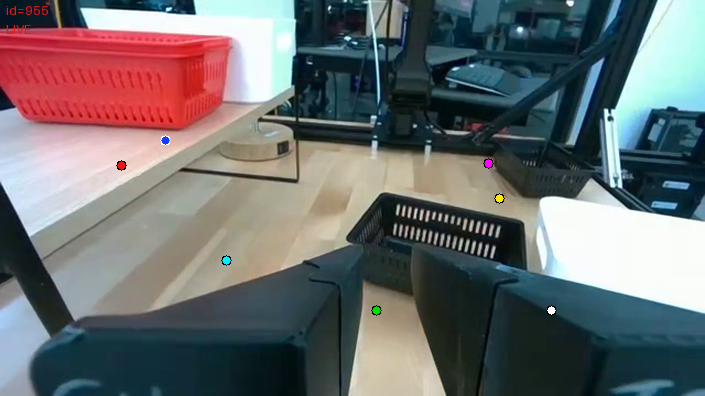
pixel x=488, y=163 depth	0.782 m.
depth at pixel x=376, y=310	0.370 m.
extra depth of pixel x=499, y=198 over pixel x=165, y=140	0.335 m.
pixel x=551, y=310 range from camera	0.047 m.
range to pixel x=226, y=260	0.418 m.
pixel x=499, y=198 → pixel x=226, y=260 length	0.449 m.
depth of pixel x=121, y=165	0.227 m.
